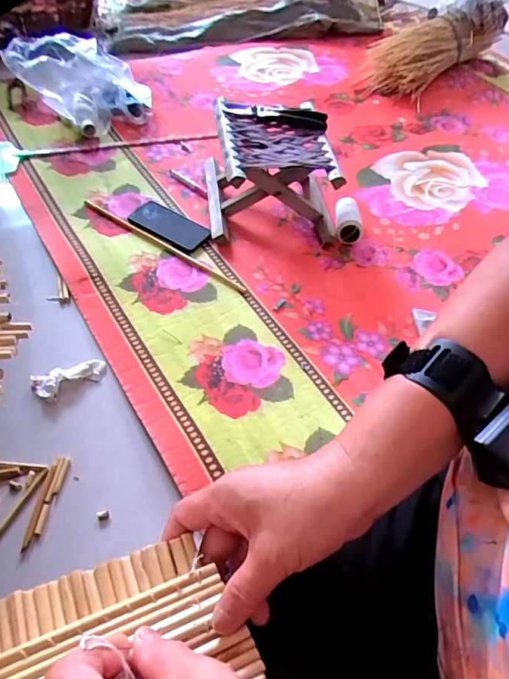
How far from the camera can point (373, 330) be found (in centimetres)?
82.2

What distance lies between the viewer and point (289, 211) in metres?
0.989

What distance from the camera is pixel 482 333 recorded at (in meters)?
0.288

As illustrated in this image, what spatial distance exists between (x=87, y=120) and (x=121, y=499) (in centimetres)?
87.8

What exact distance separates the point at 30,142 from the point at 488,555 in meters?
1.219

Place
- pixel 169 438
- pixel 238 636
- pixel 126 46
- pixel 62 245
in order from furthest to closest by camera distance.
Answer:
pixel 126 46 > pixel 62 245 > pixel 169 438 > pixel 238 636

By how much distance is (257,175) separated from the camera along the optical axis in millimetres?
853

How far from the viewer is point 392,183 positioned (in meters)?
1.099

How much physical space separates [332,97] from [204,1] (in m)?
0.567

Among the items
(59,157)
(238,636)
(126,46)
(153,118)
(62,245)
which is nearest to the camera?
(238,636)

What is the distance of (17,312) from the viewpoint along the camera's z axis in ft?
2.555

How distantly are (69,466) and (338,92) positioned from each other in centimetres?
123.5

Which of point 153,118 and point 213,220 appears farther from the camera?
point 153,118

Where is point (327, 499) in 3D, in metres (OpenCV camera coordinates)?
(0.039, 0.086, 0.246)

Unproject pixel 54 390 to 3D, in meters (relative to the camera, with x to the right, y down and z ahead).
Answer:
(-0.296, 0.076, 0.678)

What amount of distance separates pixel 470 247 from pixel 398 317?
0.298 metres

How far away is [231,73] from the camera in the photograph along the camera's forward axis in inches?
53.60

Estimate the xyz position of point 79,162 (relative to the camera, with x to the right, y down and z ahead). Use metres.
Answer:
(-0.393, -0.396, 1.031)

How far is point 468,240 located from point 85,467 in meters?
0.892

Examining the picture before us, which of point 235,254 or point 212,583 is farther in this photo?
point 235,254

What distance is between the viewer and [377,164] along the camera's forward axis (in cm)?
115.7

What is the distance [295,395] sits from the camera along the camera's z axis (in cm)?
72.2

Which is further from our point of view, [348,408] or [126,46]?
[126,46]
